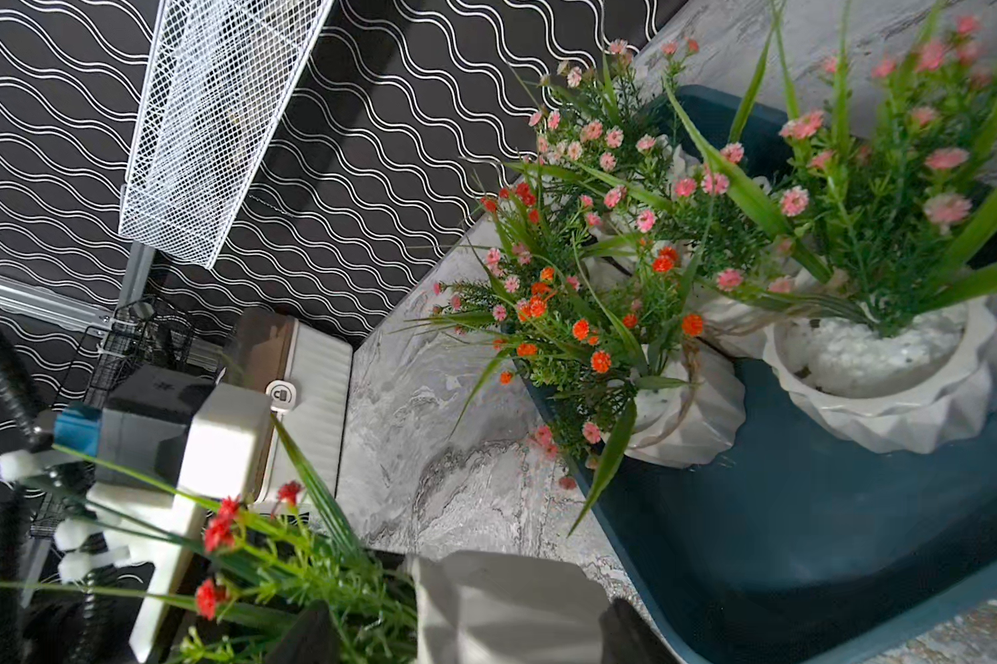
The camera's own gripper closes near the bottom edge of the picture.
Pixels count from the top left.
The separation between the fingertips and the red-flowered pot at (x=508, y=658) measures 0.07 m.
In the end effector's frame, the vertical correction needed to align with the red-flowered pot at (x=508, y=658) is 0.06 m down.
